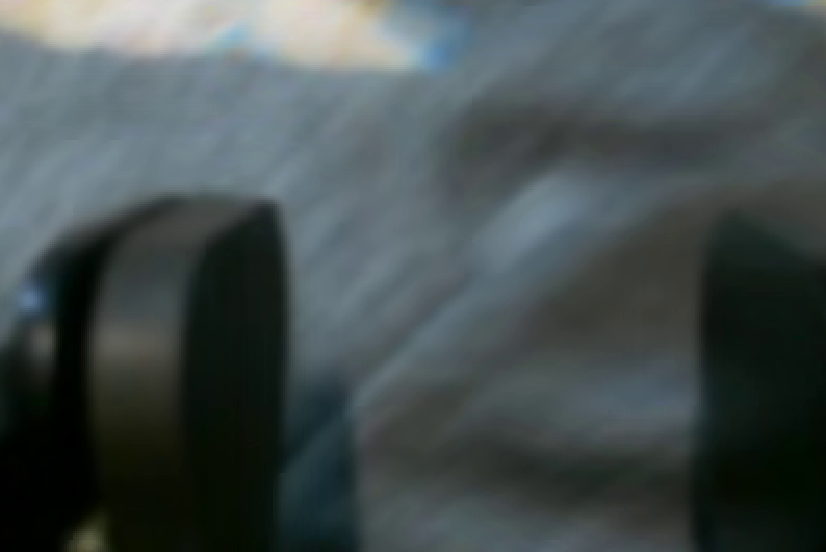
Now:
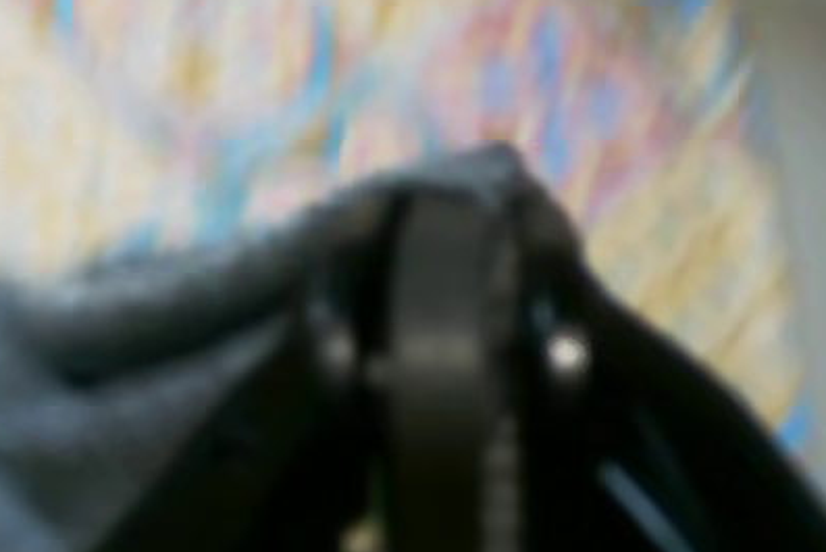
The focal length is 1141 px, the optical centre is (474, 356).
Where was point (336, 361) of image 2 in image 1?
on the gripper
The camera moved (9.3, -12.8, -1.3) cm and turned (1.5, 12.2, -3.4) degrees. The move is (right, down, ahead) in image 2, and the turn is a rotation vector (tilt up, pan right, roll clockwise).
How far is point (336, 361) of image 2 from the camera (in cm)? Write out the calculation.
Same point in image 1: it moves with the camera, so can't triangulate
Estimated depth ~ 8.8 cm
